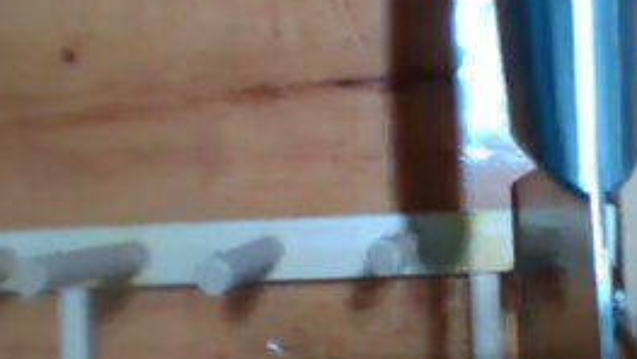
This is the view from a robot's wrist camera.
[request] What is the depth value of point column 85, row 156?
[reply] 367 mm
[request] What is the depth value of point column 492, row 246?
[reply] 339 mm
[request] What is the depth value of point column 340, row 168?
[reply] 358 mm
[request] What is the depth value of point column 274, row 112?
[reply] 361 mm
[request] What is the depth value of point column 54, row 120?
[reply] 369 mm
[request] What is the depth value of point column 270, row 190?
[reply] 360 mm
